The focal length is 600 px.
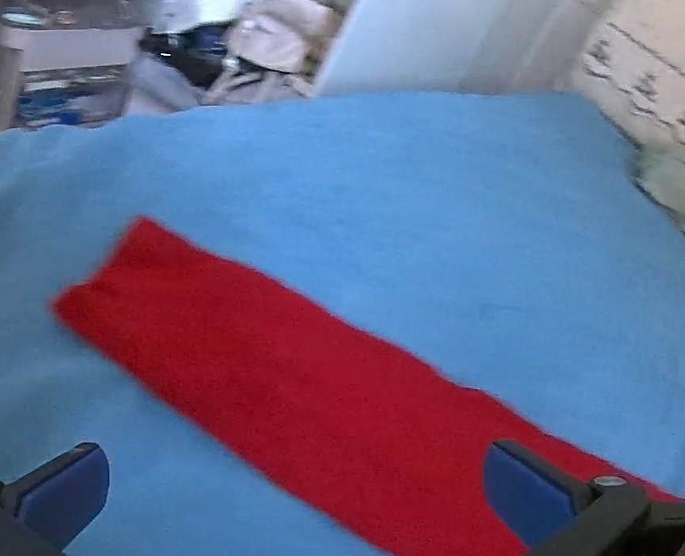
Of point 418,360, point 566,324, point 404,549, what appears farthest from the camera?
point 566,324

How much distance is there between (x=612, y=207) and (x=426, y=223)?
0.50m

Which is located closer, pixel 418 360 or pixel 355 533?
pixel 355 533

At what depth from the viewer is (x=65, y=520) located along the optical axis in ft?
0.34

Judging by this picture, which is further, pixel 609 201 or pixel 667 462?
pixel 609 201

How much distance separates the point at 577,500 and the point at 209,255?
0.749 feet

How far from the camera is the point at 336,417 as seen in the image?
253 millimetres

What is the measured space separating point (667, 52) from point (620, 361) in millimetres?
1240

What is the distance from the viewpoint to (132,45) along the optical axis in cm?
87.7

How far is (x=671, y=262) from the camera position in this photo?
0.77 meters

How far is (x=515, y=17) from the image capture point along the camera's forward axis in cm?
136.3

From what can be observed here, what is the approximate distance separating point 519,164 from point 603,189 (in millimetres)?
264

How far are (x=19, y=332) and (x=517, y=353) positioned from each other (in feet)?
0.97

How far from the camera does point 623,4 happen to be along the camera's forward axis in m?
1.33

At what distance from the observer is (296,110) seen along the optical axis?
472mm

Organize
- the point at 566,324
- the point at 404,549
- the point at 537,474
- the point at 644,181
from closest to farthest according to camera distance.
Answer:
the point at 537,474 → the point at 404,549 → the point at 566,324 → the point at 644,181

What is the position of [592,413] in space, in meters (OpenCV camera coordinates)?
(0.169, 0.088, 0.364)

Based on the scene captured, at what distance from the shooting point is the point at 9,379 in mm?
190

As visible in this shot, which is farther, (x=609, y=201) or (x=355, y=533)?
(x=609, y=201)

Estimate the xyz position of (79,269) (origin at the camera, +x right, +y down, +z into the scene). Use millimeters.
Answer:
(-117, -5, 246)

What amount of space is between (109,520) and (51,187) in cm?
17.7

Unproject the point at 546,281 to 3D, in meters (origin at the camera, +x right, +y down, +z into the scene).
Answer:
(0.172, 0.001, 0.479)

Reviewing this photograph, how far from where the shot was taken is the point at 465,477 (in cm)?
26.3
